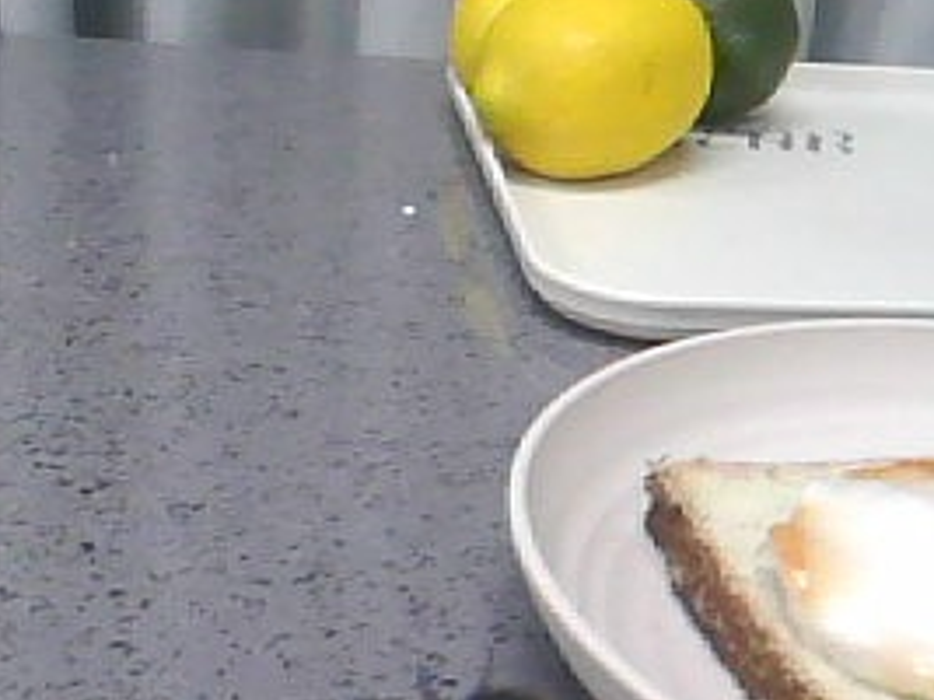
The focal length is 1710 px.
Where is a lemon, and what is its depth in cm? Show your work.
Position in the image: (589, 82)
Edges: (477, 75), (708, 75)
Span in pixels = 708 − 477 = 231 px
Physical span ≈ 7.3 cm
Distance from the camera = focal length × physical span ÷ span in pixels = 1710 × 7.3 ÷ 231 = 54.0 cm
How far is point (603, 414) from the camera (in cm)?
33.1
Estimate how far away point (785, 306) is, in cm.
42.1
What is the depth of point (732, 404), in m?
0.356
